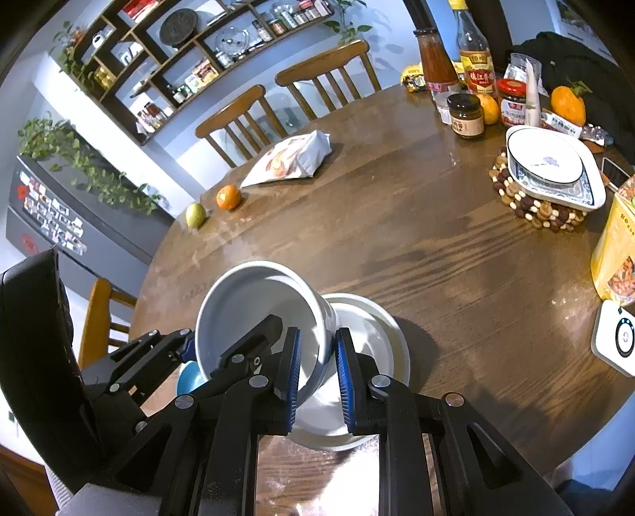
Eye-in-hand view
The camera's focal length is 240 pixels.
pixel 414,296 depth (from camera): 25 cm
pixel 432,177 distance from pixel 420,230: 10 cm
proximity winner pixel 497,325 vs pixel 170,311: Pixel 497,325
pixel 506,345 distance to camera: 17 cm
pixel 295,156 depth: 41 cm
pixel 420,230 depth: 28 cm
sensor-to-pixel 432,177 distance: 31 cm
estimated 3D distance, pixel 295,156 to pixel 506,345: 43 cm
